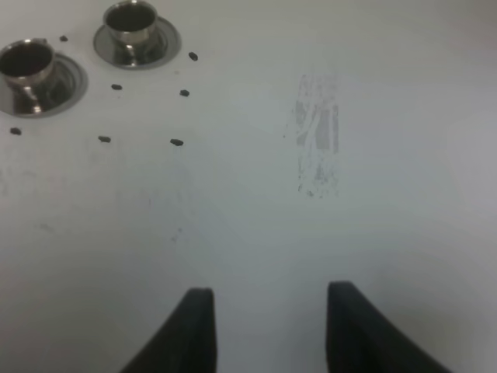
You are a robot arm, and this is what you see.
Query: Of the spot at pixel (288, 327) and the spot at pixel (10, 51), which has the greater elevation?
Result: the spot at pixel (10, 51)
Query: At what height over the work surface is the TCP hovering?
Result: roughly 239 mm
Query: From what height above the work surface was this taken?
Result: roughly 355 mm
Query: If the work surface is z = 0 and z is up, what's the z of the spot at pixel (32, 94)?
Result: roughly 18 mm
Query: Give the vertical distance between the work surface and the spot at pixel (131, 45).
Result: roughly 19 mm
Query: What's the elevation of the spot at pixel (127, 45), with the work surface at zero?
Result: roughly 19 mm
